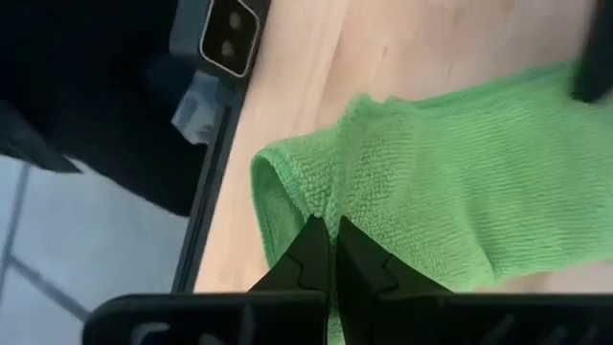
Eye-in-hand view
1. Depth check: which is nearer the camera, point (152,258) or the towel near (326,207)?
the towel near (326,207)
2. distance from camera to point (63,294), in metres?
1.476 metres
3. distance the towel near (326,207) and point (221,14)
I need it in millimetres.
137 millimetres
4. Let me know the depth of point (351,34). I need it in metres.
0.194 metres
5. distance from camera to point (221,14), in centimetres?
17.9 centimetres
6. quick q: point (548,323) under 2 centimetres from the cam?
no
